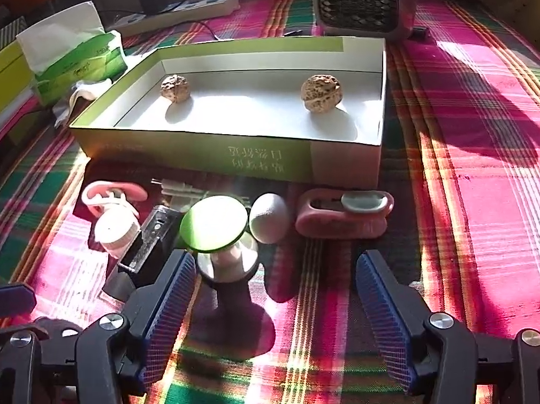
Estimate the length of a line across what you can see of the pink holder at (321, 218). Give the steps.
Actual span ≈ 4.4 cm
Opposite edges: (297, 212), (386, 217)
Span in pixels = √((386 - 297)² + (217 - 212)²) = 89 px
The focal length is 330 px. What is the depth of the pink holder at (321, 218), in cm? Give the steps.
Depth = focal length × actual span / span in pixels = 330 × 4.4 / 89 = 16.3 cm
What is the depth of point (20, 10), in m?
0.498
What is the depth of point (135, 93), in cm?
30.9
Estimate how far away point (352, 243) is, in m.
0.165
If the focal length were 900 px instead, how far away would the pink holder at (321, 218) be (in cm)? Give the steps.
Depth = focal length × actual span / span in pixels = 900 × 4.4 / 89 = 44.5 cm
